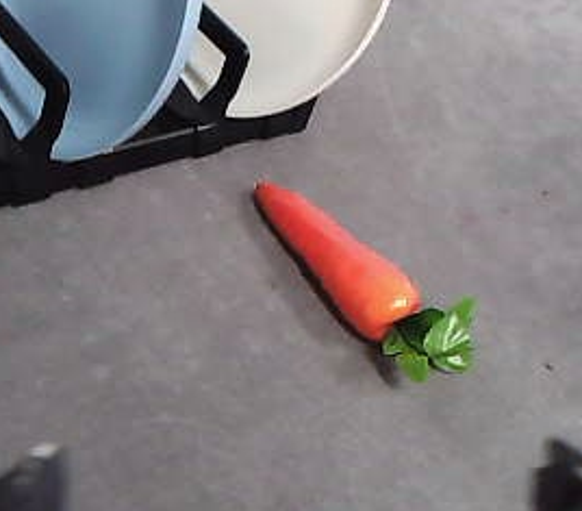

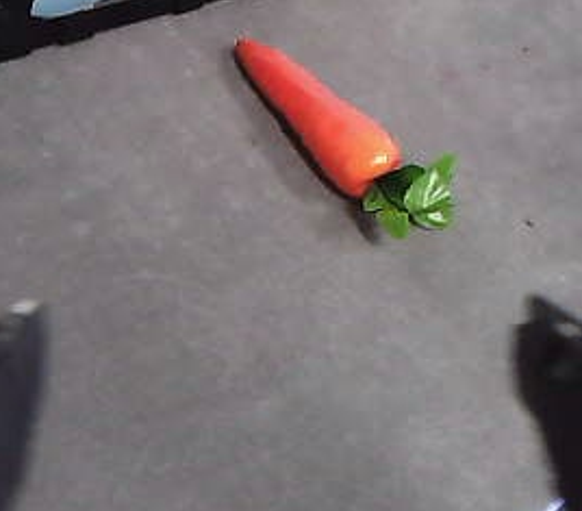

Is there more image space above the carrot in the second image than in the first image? no
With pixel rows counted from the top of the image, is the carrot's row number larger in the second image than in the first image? no
